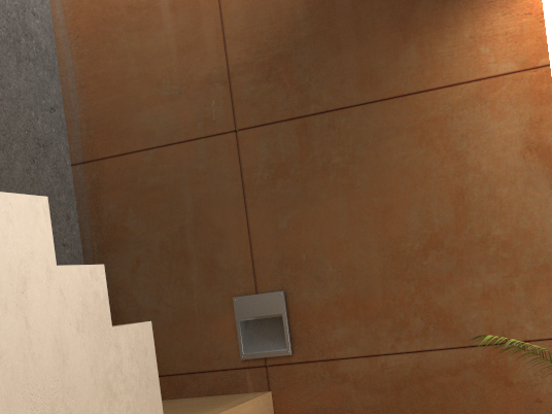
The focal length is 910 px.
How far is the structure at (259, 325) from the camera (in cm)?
376.7
